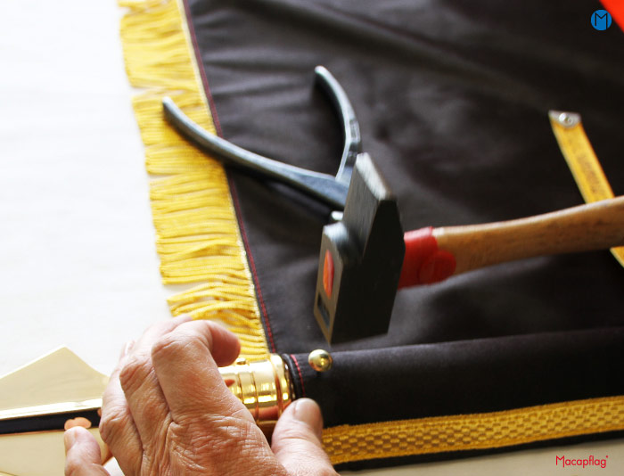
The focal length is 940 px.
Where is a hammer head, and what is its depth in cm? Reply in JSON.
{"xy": [360, 260], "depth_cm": 45.0}
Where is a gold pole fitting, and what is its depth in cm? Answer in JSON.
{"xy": [261, 388], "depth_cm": 47.0}
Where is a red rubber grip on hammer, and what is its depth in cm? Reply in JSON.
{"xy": [424, 259], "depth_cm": 50.9}
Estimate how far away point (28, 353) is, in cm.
52.3
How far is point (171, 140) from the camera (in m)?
0.659
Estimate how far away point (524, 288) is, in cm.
58.3
